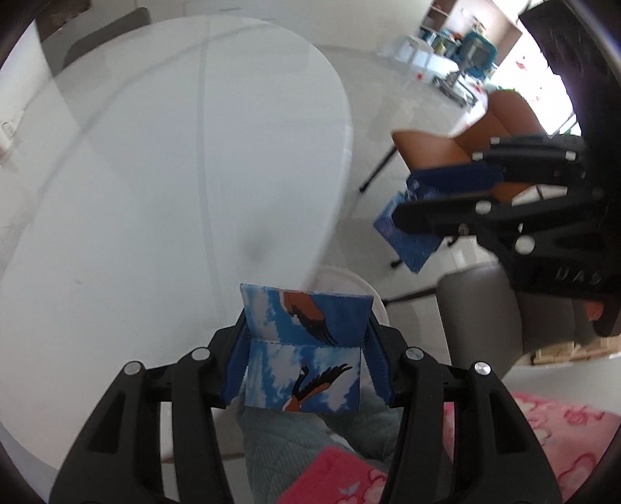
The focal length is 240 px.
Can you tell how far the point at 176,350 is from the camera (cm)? around 15.1 centimeters
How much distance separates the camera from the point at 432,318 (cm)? around 101.9 centimeters
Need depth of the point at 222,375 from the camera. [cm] around 6.9 centimeters
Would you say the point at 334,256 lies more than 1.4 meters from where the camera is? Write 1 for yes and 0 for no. 0
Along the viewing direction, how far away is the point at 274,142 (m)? around 0.229 meters
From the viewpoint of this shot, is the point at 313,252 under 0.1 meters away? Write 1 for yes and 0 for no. 0
